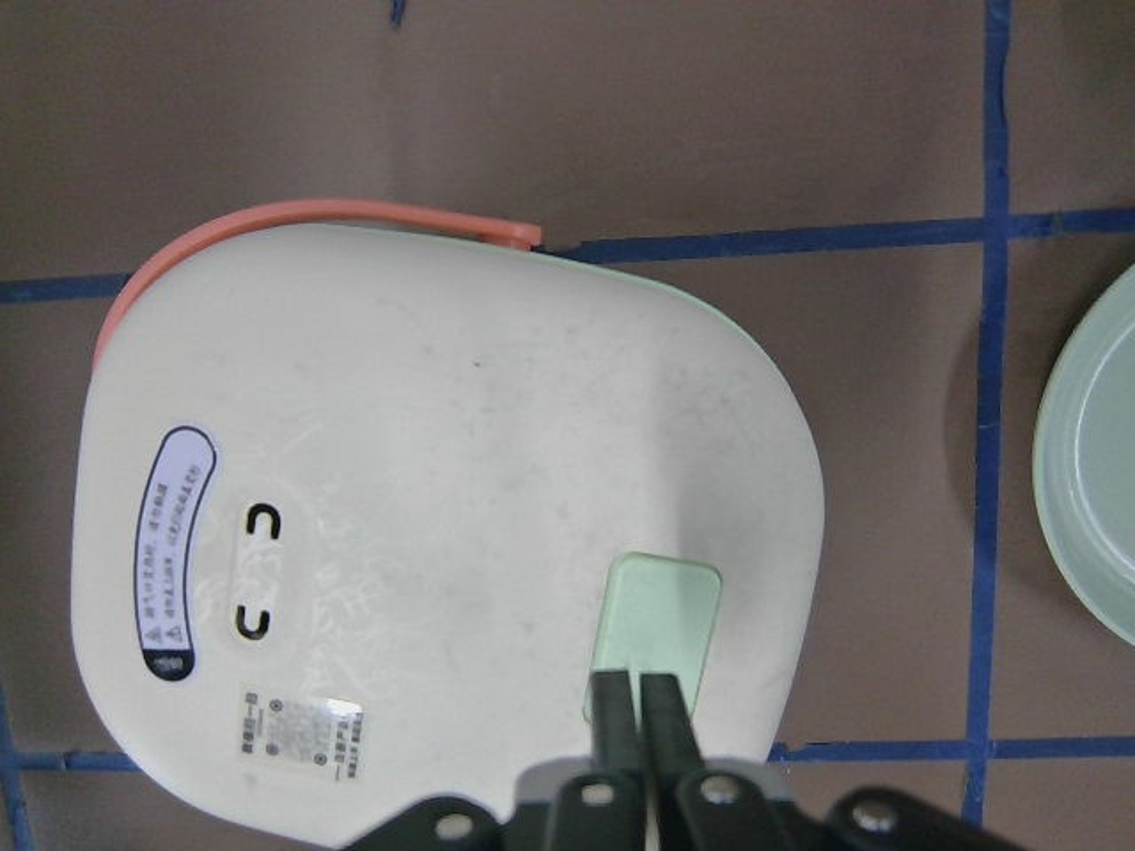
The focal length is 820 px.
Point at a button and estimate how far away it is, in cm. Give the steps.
Pixel: (662, 614)
Edge pixels: (600, 621), (709, 643)
Apparent size = sqrt((709 - 600)^2 + (643 - 621)^2) = 111 px
Real size: about 2.6 cm
Distance = focal length * real size / apparent size = 820 * 2.6 / 111 = 19.2 cm
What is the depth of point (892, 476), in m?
0.37
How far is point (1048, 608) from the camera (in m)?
0.37
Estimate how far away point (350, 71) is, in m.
0.35
